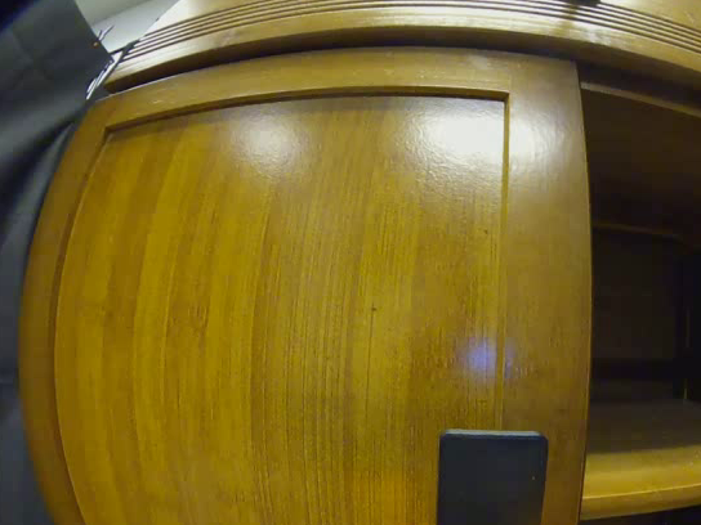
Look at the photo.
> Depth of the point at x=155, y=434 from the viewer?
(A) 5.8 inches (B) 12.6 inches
A
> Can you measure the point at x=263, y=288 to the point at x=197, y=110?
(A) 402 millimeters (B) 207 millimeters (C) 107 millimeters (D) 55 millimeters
C
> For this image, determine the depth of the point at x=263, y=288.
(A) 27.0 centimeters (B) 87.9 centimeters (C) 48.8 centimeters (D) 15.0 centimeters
D
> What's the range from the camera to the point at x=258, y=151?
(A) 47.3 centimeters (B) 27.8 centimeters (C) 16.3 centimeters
C
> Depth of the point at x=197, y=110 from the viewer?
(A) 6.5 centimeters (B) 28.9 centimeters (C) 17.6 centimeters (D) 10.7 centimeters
C
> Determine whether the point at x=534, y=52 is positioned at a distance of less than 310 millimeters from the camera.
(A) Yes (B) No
A
